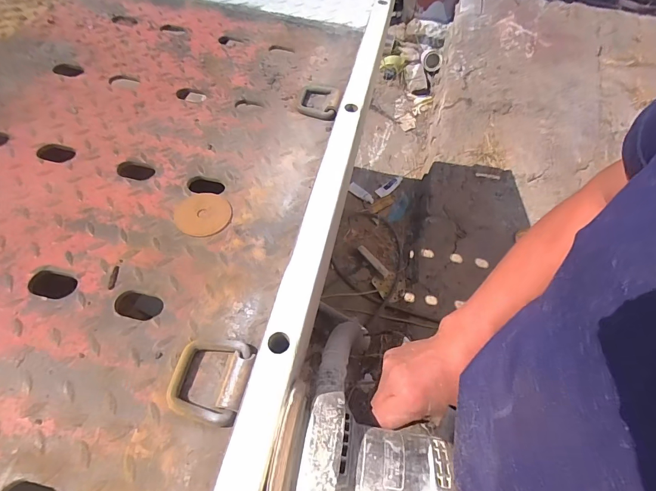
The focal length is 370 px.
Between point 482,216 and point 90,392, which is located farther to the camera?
point 482,216

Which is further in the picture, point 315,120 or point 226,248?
point 315,120

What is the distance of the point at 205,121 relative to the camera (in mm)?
632

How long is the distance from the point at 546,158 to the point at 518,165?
0.125 meters

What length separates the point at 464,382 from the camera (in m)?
0.344

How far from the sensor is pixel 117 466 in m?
0.347

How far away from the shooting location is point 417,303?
1482 mm

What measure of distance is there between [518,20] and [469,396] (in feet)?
6.966

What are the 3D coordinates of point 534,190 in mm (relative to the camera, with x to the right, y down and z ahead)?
(875, -231, 1564)

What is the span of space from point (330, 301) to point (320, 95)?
0.914m

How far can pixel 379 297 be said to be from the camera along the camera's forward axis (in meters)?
1.491

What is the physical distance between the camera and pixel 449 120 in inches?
64.87

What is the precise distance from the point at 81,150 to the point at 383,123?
1627 millimetres

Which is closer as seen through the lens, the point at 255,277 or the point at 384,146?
the point at 255,277

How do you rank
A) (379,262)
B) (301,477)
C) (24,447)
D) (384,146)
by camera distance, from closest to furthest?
(301,477) → (24,447) → (379,262) → (384,146)

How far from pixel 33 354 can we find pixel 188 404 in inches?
7.24

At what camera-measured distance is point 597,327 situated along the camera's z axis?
21.7 cm

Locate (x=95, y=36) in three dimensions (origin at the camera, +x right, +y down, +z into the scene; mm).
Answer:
(-481, -434, 765)

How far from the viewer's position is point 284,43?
80.0cm

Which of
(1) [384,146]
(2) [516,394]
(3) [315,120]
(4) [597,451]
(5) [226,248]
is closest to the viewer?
(4) [597,451]

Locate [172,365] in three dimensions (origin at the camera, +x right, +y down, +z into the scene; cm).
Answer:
(-17.0, 13.1, 40.2)

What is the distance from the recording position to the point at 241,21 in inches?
32.73

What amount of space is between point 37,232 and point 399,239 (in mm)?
1349
